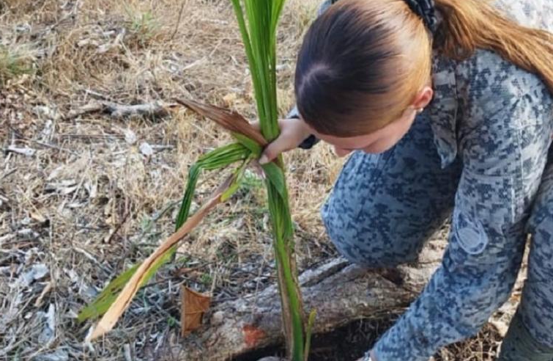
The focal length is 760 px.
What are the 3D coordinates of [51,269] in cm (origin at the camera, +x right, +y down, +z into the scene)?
(-50, 20, 170)

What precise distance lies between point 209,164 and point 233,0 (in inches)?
9.8

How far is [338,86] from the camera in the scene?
3.28ft

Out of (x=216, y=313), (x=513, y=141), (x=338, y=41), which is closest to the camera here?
(x=338, y=41)

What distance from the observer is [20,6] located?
2449 millimetres

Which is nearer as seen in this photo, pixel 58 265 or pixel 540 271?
pixel 540 271

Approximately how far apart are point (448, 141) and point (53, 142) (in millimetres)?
1162

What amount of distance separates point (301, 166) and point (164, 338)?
0.66 meters

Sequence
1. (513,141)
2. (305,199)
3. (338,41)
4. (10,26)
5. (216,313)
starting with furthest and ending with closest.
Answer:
(10,26) > (305,199) > (216,313) > (513,141) > (338,41)

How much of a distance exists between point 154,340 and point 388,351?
0.50 meters

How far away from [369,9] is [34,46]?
157 cm

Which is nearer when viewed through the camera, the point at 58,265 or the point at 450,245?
the point at 450,245

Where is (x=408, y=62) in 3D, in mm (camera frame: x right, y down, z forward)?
(174, -155, 1003)

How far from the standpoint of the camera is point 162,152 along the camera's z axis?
80.3 inches

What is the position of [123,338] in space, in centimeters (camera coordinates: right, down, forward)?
(-31, 32, 158)

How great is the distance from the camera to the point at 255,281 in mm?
1711

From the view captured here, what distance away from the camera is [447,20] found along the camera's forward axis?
106cm

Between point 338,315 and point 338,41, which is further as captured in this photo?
point 338,315

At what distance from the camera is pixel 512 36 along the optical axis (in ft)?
3.64

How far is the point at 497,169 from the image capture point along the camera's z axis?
1.23m

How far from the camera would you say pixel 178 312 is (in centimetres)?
162

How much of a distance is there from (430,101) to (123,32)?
1.45 m

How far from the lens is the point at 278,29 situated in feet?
8.28
